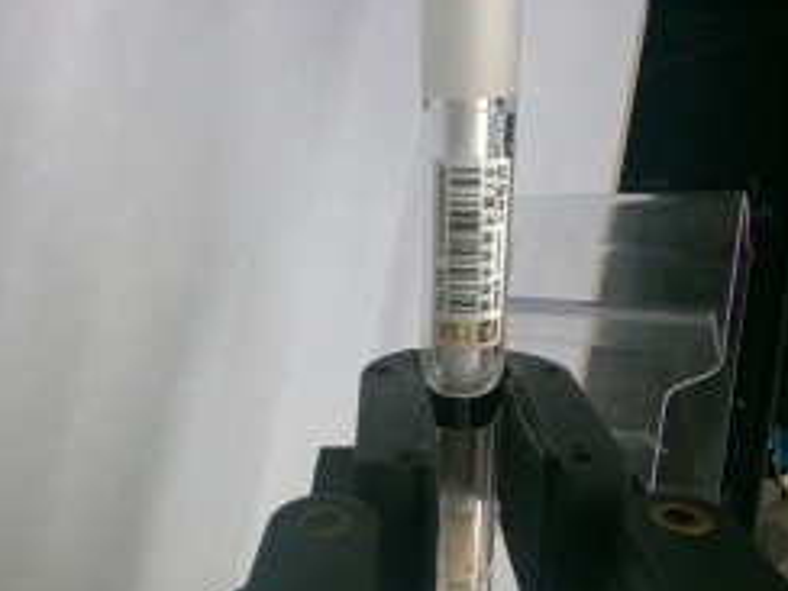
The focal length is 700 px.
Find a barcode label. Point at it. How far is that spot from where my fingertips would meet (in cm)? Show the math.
Where the fingertips would meet: at (451, 411), depth ~ 11.2 cm
Barcode label: at (469, 179), depth ~ 7.9 cm
Ahead = object depth - fingertip depth = 7.9 - 11.2 = -3.3 cm
Right of the fingertips ~ 0.0 cm
Down from the fingertips ~ -2.8 cm
Straight-line distance = sqrt(ahead**2 + right**2 + down**2) = sqrt((-3.3)**2 + 0.0**2 + (-2.8)**2) = 4.3 cm
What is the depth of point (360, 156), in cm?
21.2
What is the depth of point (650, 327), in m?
0.232
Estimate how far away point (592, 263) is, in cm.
24.8
